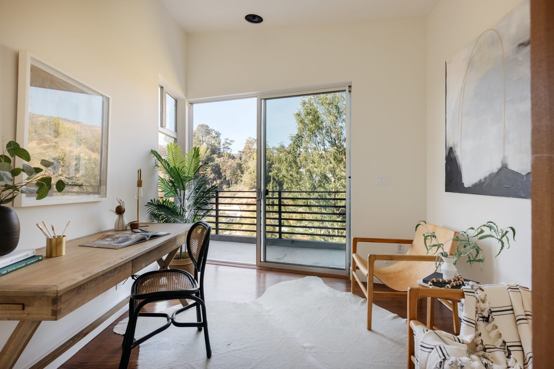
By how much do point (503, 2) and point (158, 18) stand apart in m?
3.00

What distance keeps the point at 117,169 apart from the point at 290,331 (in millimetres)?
1893

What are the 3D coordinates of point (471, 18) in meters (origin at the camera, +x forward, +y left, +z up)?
(2.09, -1.54, 1.31)

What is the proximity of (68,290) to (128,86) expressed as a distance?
6.25ft

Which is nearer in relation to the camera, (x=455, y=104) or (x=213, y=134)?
(x=455, y=104)

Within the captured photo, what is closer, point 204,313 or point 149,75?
point 204,313

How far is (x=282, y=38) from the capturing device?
10.6 ft

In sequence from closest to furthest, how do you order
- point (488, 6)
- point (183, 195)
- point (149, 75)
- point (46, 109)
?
point (46, 109) → point (488, 6) → point (149, 75) → point (183, 195)

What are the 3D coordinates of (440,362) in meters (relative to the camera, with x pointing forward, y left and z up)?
(1.01, -0.63, -0.68)

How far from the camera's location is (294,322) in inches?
82.5

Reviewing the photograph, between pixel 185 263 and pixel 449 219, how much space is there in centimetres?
258

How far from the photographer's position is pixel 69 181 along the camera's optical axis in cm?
171

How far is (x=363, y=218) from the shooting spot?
2.99m

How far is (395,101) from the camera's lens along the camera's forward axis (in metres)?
2.90

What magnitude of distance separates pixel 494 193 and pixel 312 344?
1.62m

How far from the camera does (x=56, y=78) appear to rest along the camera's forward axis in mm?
1591

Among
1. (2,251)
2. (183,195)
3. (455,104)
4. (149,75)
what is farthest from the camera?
(183,195)

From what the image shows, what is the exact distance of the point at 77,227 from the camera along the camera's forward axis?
1.80 metres

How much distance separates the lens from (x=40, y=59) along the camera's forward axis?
4.79 ft

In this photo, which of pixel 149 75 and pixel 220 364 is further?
pixel 149 75

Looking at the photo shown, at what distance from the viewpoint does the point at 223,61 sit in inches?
134

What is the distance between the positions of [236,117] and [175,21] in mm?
1299

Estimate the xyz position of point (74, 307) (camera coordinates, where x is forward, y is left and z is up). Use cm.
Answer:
(107, 82, -50)
